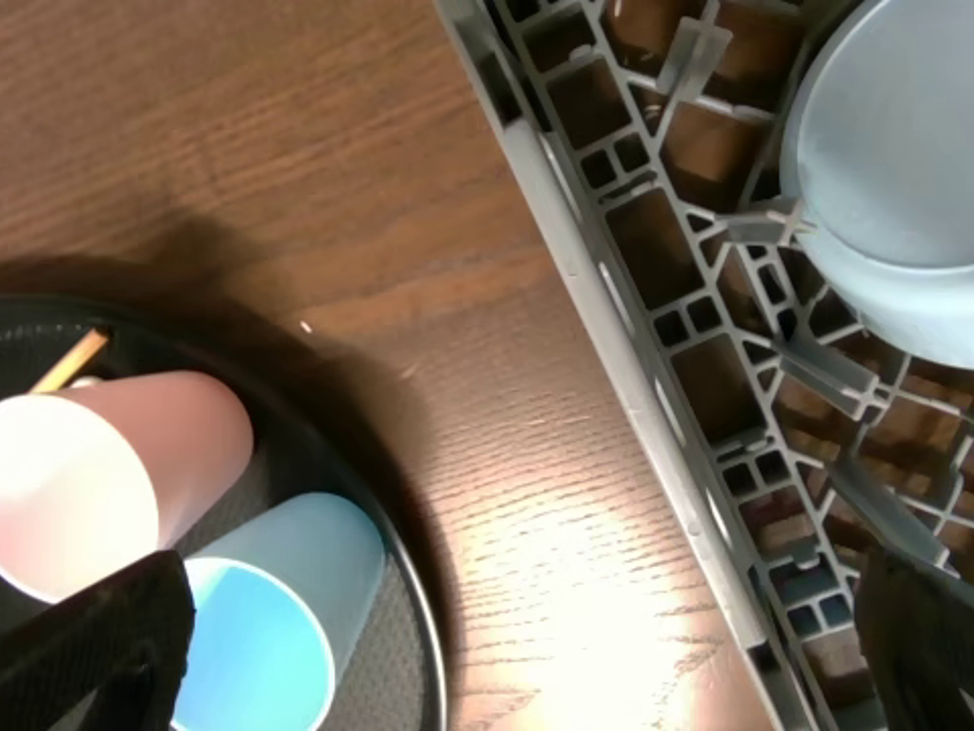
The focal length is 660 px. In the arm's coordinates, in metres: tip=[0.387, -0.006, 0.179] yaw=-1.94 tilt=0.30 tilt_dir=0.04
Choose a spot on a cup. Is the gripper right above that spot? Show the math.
Cup: pixel (287, 577)
Spot straight below the gripper: (578, 375)
Error right in the picture ≈ -0.094 m
Error up in the picture ≈ -0.058 m
Picture right, in the arm's axes = (cos(yaw), sin(yaw)) = (cos(-1.94), sin(-1.94)) = (-0.361, -0.933)
Picture up, in the arm's axes = (-sin(yaw), cos(yaw)) = (0.933, -0.361)
Move = error right × picture right + error up × picture up = -0.094 × (-0.361, -0.933) + (-0.058) × (0.933, -0.361) = (-0.020, 0.109) m
New position = tip + move = (0.387, -0.006) + (-0.020, 0.109) = (0.367, 0.103) m
Distance to move = √((-0.020)² + 0.109²) = 0.111 m
Lined up (within 0.02 m)? 0.111 ≥ 0.02, so no
